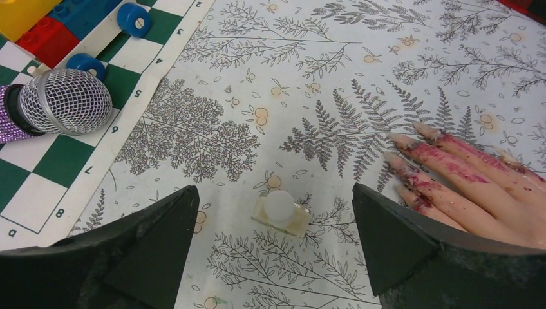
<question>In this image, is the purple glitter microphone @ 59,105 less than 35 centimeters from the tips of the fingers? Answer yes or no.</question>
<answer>Yes</answer>
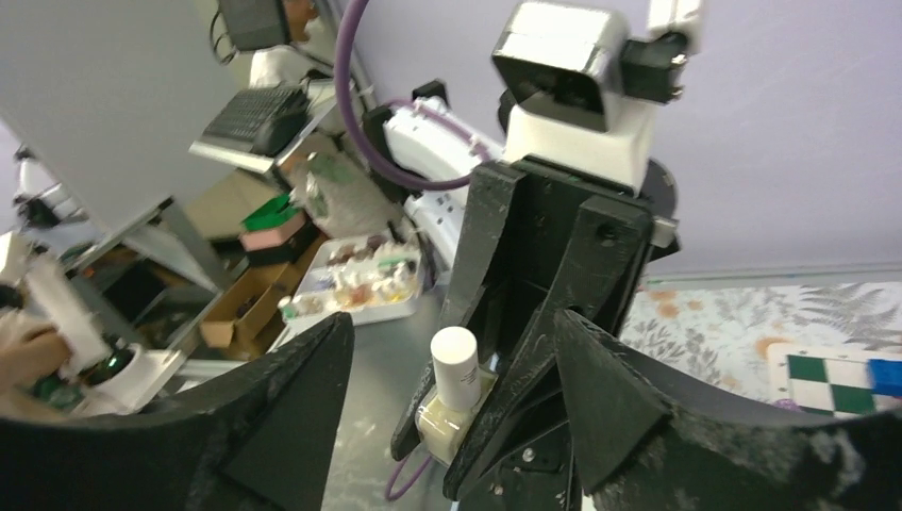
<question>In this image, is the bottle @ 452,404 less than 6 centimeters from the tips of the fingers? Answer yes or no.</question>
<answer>Yes</answer>
